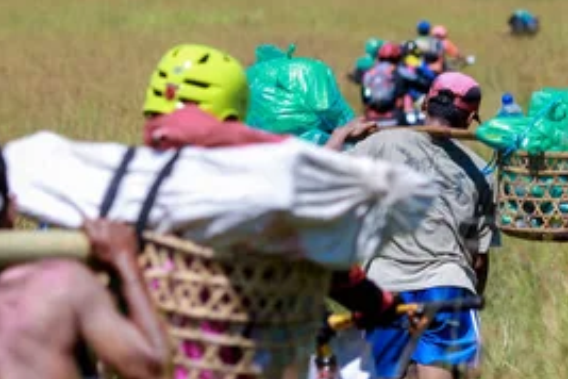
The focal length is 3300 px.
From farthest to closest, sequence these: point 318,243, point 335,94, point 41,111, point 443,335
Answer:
1. point 41,111
2. point 335,94
3. point 443,335
4. point 318,243

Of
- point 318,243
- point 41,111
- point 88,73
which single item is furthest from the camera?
point 88,73

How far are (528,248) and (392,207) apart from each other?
14.8 meters

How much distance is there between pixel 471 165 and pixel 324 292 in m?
6.44

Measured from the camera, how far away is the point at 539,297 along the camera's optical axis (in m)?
17.2

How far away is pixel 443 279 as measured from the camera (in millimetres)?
13157

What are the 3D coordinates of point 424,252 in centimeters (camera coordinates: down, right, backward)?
(25, 57, -1330)

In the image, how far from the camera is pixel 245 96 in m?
7.69

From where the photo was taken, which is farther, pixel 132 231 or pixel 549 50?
pixel 549 50

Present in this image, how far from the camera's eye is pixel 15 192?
727cm

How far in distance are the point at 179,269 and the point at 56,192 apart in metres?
0.44

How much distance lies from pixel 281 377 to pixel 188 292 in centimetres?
26

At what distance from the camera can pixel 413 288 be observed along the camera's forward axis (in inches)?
520

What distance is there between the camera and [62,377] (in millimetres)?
7049

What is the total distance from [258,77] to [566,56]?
107 feet

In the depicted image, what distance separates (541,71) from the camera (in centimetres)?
4325

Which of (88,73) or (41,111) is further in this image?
(88,73)

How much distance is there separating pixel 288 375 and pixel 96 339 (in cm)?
41

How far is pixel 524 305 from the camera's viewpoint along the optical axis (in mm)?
17795

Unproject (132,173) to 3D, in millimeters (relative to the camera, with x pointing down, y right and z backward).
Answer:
(-34, -317, -6939)

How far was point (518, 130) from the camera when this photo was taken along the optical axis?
1375cm

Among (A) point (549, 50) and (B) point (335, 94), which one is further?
(A) point (549, 50)

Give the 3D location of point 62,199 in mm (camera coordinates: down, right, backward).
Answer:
(21, -477, -7120)
